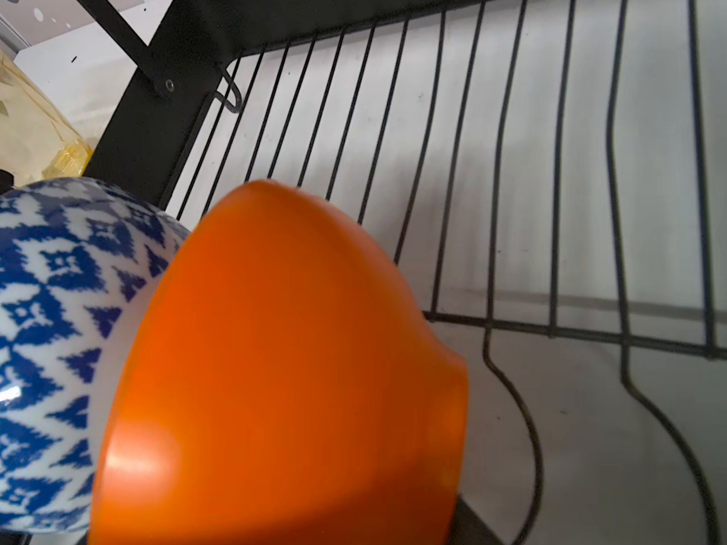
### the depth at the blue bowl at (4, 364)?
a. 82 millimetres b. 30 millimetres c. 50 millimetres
a

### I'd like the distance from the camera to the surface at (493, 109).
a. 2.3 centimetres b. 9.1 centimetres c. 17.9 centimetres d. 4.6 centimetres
c

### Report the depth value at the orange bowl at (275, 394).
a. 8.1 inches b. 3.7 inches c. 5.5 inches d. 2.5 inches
d

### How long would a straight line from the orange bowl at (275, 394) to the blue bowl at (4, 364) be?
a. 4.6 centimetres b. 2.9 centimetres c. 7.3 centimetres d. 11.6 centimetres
c

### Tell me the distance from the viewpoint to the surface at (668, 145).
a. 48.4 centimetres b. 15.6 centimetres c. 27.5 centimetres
b

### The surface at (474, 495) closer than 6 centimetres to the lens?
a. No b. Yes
a

